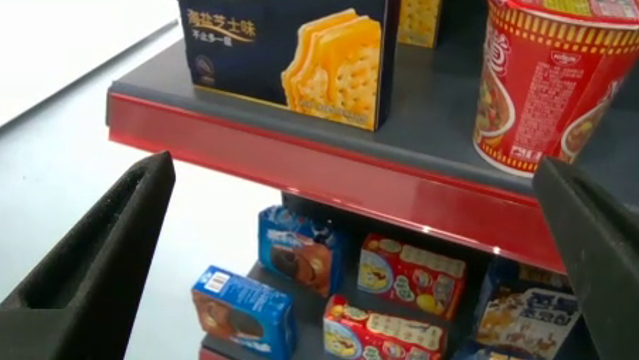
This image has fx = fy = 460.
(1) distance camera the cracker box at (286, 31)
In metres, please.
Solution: Roughly 0.281 m
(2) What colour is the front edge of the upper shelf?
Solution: Red
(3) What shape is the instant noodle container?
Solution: A round cup, tapering toward the bottom
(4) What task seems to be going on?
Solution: A gripper seems to be picking or placing packaged food on store shelves.
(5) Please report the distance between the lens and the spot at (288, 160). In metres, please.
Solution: Roughly 0.309 m
